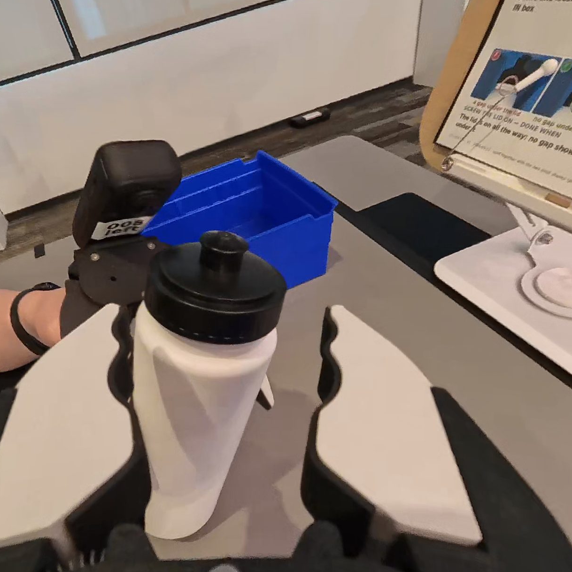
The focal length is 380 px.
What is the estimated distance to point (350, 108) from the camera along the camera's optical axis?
10.760 ft

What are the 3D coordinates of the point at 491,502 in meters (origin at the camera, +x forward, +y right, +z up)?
(0.068, 0.035, -0.038)

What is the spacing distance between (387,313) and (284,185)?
22.9 cm

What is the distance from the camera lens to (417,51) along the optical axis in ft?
11.022

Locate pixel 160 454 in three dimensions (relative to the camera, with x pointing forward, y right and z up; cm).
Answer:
(19.0, -6.9, -9.3)

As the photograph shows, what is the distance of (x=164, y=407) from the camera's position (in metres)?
0.171

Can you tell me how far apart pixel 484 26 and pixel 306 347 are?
0.329 metres

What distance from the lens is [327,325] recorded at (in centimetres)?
12.5

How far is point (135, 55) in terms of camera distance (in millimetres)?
2454

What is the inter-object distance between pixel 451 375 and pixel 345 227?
0.936 feet

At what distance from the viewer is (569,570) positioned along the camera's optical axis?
59 millimetres

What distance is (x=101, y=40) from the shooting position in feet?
7.775

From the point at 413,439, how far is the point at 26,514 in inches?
2.88

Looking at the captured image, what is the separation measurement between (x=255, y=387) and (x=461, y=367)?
273mm

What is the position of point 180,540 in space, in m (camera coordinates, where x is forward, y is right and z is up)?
(0.274, -0.085, -0.206)

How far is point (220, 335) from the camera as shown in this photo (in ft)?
0.496

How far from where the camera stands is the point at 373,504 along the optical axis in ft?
0.210
